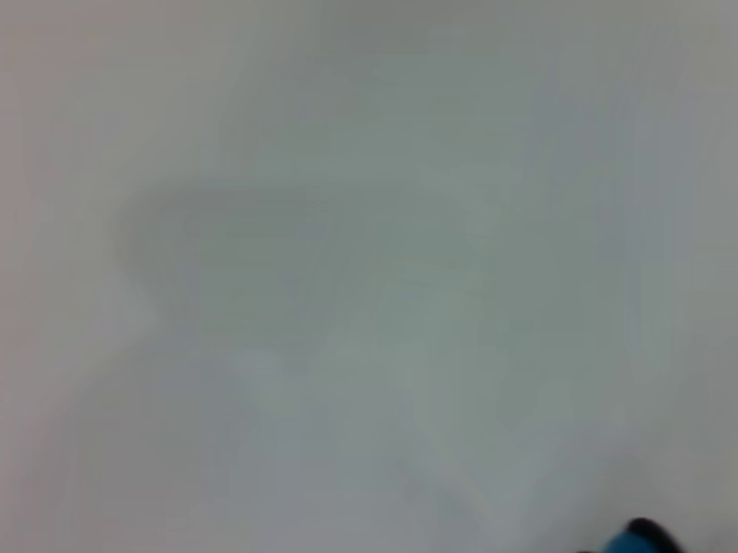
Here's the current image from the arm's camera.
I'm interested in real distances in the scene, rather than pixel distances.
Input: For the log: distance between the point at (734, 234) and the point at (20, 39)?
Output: About 24 cm.
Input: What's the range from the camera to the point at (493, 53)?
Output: About 31 cm.
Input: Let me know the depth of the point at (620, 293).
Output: About 28 cm.
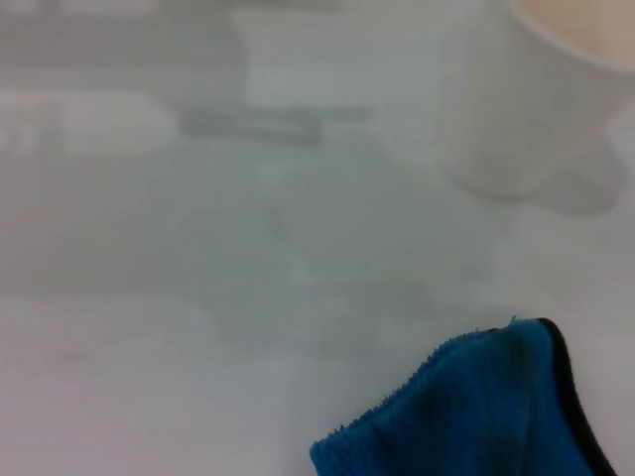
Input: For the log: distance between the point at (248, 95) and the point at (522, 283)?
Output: About 14 cm.
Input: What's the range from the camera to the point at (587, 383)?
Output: About 22 cm.
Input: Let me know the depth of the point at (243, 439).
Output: About 20 cm.
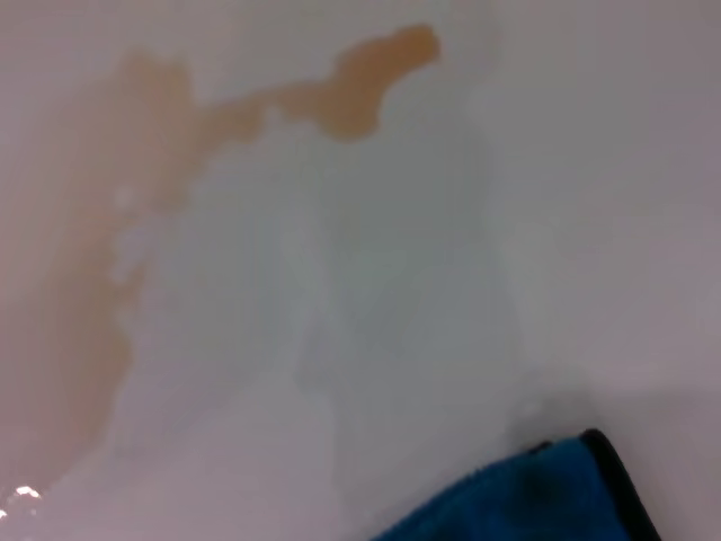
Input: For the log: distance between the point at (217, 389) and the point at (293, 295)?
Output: About 4 cm.
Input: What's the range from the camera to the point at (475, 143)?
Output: About 26 cm.
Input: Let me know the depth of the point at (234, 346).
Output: About 24 cm.
